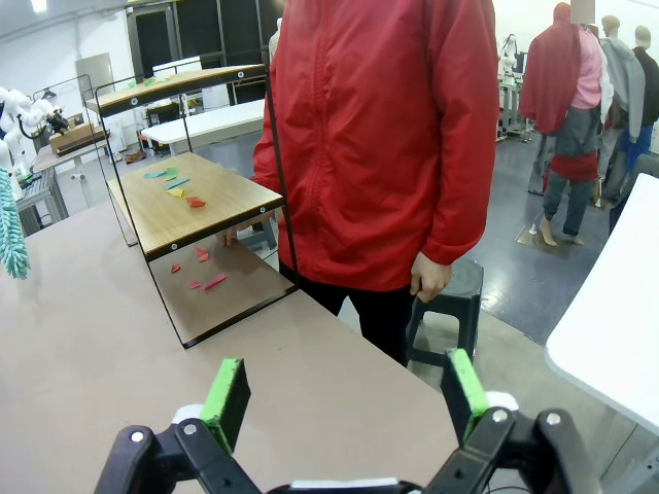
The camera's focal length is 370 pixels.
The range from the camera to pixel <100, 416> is 39 cm.
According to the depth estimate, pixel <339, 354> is 47 cm from the camera.
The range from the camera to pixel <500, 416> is 9 cm.
